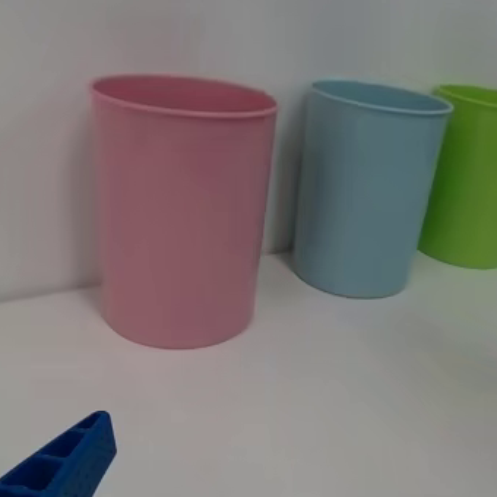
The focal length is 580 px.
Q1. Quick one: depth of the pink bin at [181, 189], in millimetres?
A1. 444 millimetres

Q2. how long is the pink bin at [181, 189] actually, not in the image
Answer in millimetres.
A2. 254 millimetres

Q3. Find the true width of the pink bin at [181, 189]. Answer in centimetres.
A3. 14 centimetres

